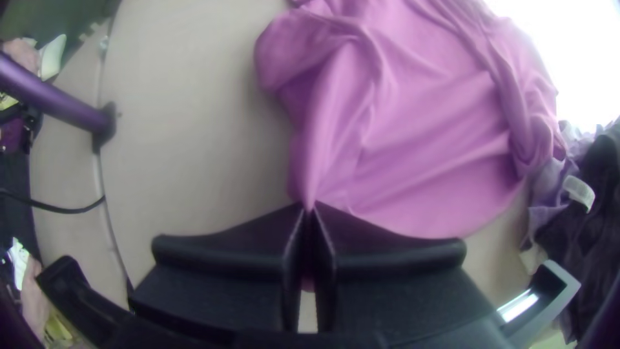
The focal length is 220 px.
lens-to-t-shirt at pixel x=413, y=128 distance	162 mm
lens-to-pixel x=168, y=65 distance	185 mm
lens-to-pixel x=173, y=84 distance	180 mm
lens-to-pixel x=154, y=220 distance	153 mm
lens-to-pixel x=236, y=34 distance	190 mm
